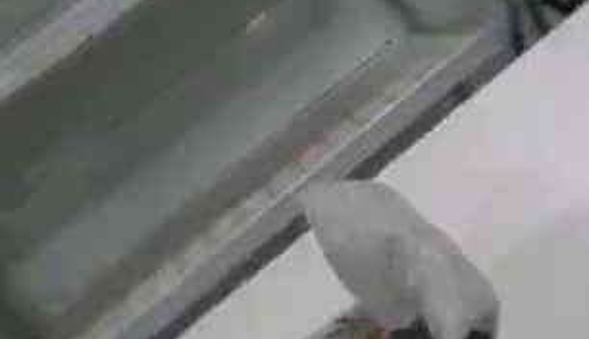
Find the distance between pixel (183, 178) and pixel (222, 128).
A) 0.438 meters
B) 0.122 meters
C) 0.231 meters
B) 0.122 meters
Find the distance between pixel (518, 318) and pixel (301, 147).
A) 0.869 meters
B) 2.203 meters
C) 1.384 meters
A) 0.869 meters
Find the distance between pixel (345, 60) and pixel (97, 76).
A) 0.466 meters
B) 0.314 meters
A) 0.466 meters
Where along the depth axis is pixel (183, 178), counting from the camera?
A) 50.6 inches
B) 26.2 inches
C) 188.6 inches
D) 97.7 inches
A) 50.6 inches
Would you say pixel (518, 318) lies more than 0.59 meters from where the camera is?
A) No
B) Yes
A) No
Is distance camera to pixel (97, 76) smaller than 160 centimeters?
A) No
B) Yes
B) Yes
